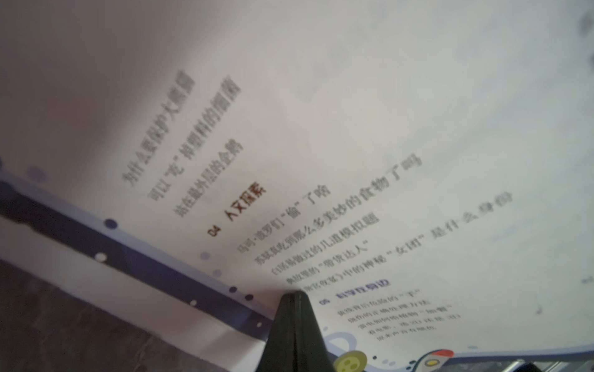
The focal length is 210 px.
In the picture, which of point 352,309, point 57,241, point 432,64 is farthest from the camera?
point 352,309

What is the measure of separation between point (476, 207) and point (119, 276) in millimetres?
118

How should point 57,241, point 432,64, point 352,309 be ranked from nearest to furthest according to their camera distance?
point 432,64 → point 57,241 → point 352,309

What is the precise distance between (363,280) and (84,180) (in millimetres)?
101

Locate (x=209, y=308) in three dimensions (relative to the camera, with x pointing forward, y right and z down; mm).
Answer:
(86, -36, 47)

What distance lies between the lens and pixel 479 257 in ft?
0.24

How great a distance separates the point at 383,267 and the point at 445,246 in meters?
0.02

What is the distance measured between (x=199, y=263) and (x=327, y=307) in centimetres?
5.9

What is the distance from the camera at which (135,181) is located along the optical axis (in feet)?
0.20

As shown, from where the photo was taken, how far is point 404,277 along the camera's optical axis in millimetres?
85

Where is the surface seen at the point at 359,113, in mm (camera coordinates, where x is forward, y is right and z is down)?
(50, 15, -16)

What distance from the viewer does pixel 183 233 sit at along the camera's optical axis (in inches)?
2.82

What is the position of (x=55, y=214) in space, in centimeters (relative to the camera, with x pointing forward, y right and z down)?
(6.3, -7.4, 0.8)

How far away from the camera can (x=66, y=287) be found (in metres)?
0.07

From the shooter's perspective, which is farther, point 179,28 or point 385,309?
point 385,309

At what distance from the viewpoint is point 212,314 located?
0.09m

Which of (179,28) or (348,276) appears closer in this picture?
(179,28)

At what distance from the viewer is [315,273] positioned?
8.5 cm

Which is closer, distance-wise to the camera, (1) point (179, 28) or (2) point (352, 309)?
(1) point (179, 28)

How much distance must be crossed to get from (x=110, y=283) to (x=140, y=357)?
40 mm

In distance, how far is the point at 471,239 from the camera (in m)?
0.07

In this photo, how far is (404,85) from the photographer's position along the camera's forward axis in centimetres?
4.7
